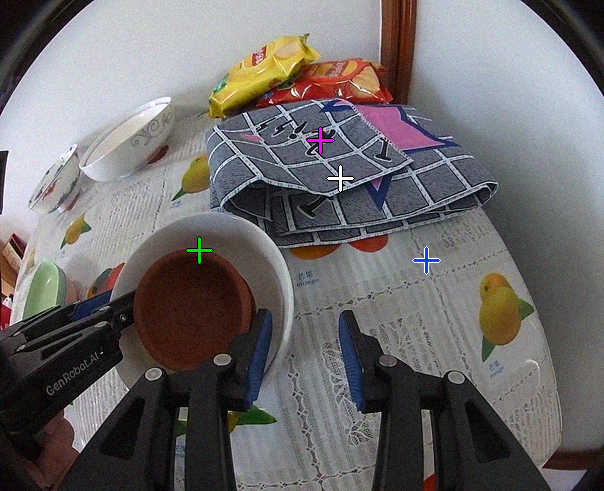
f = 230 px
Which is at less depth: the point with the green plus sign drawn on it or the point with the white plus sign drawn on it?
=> point with the green plus sign drawn on it
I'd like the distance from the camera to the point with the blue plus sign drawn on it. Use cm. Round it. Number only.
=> 17
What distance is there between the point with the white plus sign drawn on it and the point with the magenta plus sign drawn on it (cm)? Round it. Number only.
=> 6
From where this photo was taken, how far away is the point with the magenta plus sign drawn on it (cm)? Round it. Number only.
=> 21
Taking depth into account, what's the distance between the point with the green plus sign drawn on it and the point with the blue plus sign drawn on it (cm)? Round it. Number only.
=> 17
